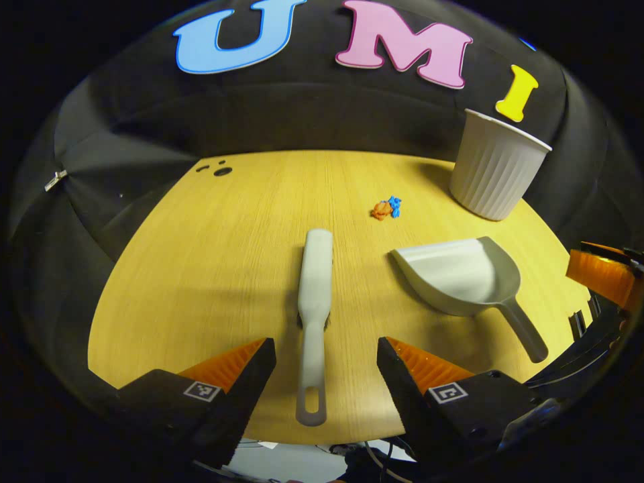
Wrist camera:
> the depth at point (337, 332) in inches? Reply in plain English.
It's 8.8 inches away.
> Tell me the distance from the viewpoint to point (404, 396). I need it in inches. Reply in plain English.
About 3.0 inches from the camera.
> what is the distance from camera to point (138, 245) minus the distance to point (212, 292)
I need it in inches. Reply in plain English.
Something like 1.8 inches.
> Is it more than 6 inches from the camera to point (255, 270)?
Yes
